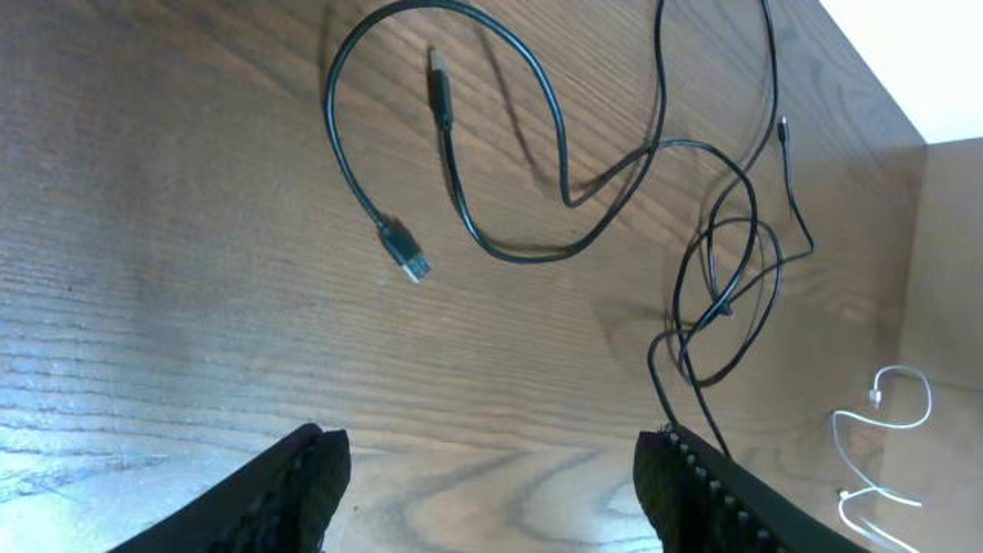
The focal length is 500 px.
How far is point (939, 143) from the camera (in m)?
0.859
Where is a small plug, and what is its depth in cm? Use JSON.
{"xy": [404, 251], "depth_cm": 27.9}
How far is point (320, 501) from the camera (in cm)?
8.1
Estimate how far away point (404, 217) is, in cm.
29.1
